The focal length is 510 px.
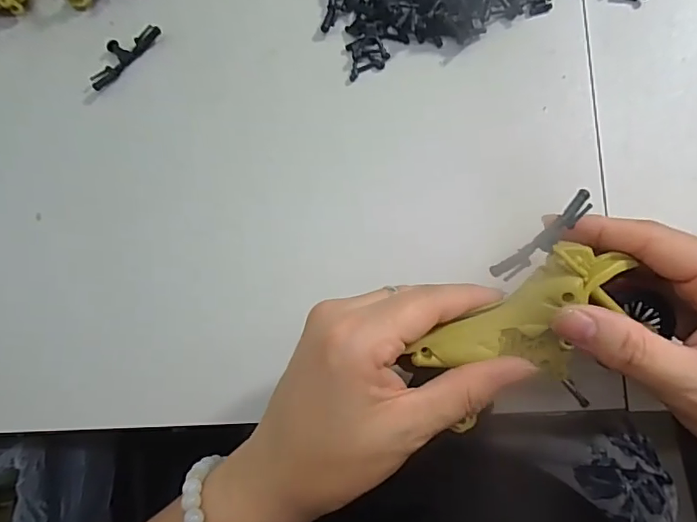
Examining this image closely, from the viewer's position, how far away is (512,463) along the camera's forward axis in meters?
0.391

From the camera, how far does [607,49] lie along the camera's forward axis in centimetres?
27.1

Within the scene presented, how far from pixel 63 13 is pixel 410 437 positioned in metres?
0.312

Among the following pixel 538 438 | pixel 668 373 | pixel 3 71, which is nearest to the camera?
pixel 668 373

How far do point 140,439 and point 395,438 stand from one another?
387 mm

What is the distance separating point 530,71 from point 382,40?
84 millimetres

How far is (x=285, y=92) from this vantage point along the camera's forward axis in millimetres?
293

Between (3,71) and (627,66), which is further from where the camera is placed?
(3,71)

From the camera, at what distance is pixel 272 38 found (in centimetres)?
29.6

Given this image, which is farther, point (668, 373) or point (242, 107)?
point (242, 107)

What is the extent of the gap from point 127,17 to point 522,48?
229 mm

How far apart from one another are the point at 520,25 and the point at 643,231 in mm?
150

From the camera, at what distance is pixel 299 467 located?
186 mm

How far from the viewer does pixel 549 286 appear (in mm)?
195

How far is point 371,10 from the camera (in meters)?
0.284

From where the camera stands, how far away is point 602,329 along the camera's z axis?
181 millimetres

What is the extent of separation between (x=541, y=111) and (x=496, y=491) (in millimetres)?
286

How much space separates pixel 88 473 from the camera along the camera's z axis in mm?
431

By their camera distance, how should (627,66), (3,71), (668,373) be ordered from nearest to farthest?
(668,373), (627,66), (3,71)

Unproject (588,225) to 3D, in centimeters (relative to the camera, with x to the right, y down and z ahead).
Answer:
(9.7, -1.4, 20.1)

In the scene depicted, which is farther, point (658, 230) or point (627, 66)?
point (627, 66)

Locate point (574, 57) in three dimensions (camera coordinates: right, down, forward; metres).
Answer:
(0.124, -0.111, 0.273)

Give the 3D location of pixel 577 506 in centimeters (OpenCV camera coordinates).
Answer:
(17.0, 18.2, 36.8)
